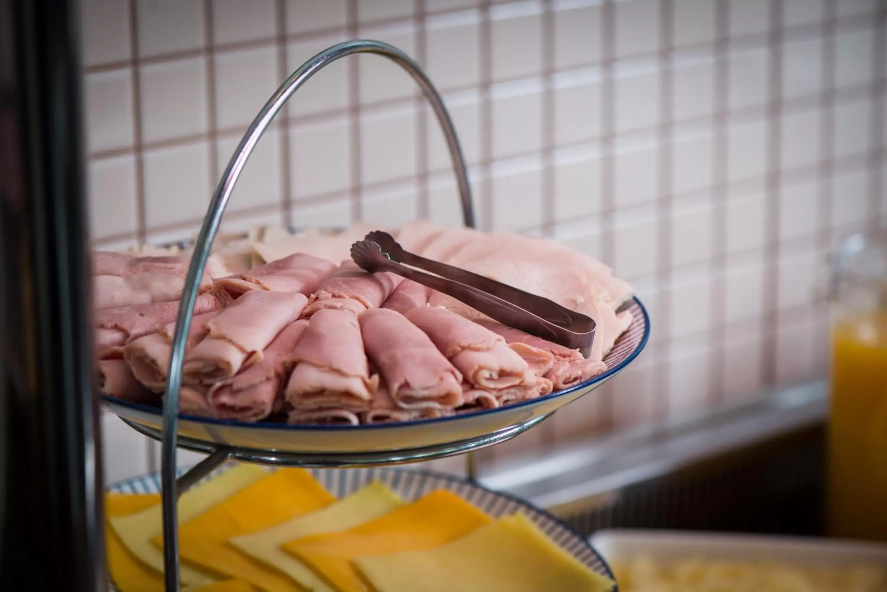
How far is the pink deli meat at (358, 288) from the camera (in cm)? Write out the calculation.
Edge pixels: (302, 315), (402, 278)
Real span ≈ 7.3 cm
Apparent span = sqrt((402 - 302)^2 + (315 - 278)^2) = 107 px
Focal length ≈ 2270 px
Depth = focal length * real span / apparent span = 2270 * 7.3 / 107 = 154.9 cm
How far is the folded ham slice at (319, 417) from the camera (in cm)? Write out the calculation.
Edge pixels: (288, 416), (358, 417)
Real span ≈ 4.5 cm
Apparent span = sqrt((358 - 288)^2 + (417 - 416)^2) = 70 px
Depth = focal length * real span / apparent span = 2270 * 4.5 / 70 = 145.9 cm
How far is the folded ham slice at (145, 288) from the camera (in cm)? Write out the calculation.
Edge pixels: (94, 292), (184, 287)
Real span ≈ 6.2 cm
Apparent span = sqrt((184 - 94)^2 + (292 - 287)^2) = 90 px
Depth = focal length * real span / apparent span = 2270 * 6.2 / 90 = 156.4 cm
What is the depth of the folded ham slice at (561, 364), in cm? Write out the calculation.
Edge pixels: (473, 320), (606, 367)
Real span ≈ 9.3 cm
Apparent span = sqrt((606 - 473)^2 + (367 - 320)^2) = 141 px
Depth = focal length * real span / apparent span = 2270 * 9.3 / 141 = 149.7 cm
